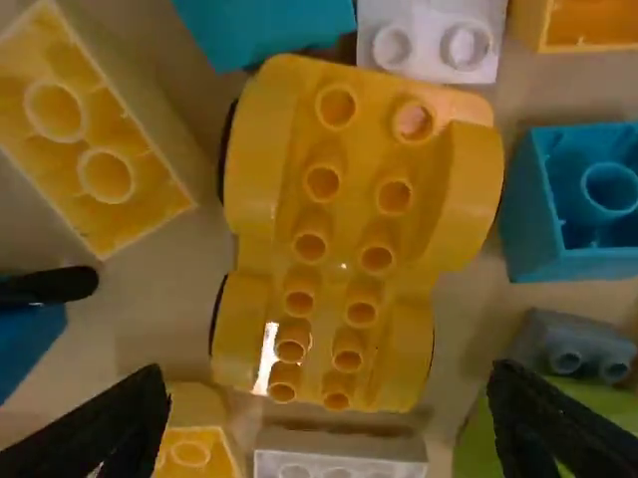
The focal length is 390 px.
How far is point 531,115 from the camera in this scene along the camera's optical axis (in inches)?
3.96

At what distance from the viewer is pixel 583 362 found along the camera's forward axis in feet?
0.400

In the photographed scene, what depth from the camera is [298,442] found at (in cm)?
14.9

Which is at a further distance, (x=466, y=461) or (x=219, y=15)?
(x=466, y=461)

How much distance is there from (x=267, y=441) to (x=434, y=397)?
6.6 centimetres

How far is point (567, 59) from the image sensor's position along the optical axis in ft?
0.310

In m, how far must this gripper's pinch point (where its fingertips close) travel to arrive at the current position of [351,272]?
0.028

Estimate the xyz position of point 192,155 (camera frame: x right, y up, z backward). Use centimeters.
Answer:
(-3.5, 2.3, -10.1)

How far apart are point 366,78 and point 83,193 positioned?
7.2cm

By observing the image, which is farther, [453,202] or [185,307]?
[185,307]

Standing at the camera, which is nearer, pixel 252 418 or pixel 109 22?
pixel 109 22

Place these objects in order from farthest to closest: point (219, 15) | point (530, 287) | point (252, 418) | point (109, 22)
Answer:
point (252, 418) → point (530, 287) → point (109, 22) → point (219, 15)

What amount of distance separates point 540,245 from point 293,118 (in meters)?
0.065

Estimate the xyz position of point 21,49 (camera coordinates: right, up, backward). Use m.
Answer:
(-0.063, 0.040, -0.080)

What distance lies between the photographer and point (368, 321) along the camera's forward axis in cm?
9.7

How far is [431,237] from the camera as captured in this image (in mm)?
80

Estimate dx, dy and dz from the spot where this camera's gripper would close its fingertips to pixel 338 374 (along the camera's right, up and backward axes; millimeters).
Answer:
(3, -2, -14)

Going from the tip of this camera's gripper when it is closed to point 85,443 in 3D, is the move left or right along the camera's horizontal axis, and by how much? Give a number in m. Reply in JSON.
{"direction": "left", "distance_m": 0.041}

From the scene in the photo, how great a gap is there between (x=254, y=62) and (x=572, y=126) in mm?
76

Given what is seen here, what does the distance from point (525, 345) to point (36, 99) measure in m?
0.150

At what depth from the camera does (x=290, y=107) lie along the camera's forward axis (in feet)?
0.244

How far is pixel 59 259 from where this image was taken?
5.03 inches

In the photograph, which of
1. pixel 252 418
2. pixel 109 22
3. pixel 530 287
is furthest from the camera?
pixel 252 418

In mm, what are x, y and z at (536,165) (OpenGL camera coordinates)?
(50, 18, -93)

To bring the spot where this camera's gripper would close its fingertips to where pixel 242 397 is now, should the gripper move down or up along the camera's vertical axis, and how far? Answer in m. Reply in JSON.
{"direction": "down", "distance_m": 0.026}

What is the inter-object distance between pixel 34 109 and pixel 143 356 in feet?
0.306

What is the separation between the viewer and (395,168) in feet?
0.275
